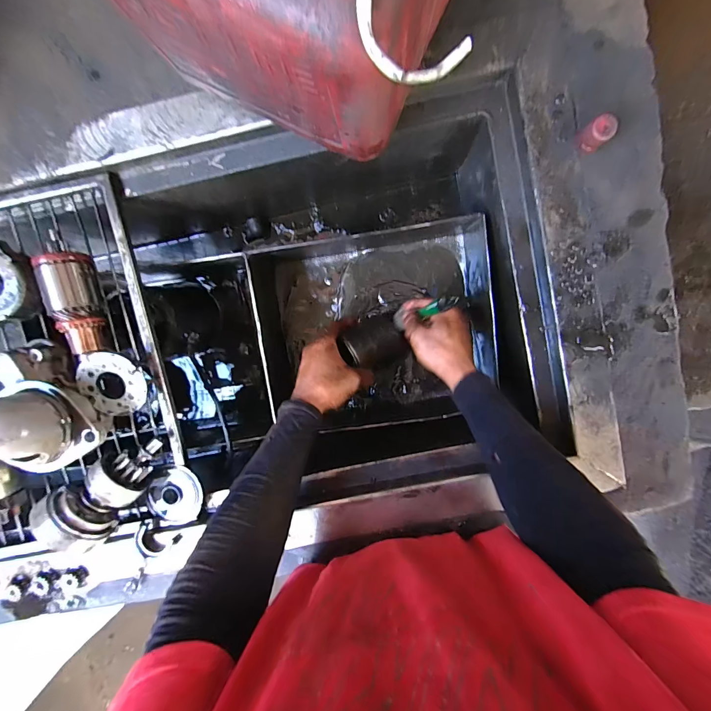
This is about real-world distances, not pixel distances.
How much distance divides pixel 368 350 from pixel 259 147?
285mm

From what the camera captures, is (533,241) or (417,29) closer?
(417,29)

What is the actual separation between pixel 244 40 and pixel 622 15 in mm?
380

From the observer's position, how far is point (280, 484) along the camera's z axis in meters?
0.390

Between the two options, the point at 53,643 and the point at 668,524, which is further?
the point at 668,524

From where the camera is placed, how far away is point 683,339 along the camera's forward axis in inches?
19.93

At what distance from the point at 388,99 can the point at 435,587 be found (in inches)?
15.50

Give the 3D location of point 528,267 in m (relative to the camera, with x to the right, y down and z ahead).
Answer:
(0.205, -0.104, 0.410)

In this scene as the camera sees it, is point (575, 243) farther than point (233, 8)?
Yes

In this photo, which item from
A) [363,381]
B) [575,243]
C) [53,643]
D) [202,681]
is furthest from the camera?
[53,643]

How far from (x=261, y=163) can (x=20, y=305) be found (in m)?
0.323

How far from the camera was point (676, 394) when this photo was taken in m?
0.383

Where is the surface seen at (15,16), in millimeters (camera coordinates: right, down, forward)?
(-359, -362, 397)

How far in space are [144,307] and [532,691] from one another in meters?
0.501

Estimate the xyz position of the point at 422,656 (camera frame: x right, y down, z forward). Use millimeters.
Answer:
(44, 194, 228)

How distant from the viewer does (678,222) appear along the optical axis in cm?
48.9

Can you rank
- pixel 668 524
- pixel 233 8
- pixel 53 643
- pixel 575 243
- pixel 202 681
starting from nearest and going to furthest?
pixel 233 8 → pixel 202 681 → pixel 575 243 → pixel 53 643 → pixel 668 524

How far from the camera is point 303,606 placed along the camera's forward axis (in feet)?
1.028

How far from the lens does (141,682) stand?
249 millimetres

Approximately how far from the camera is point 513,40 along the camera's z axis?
1.185 ft

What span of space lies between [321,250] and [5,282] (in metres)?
0.388

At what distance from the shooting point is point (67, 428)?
0.406 metres

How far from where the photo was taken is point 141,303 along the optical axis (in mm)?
447
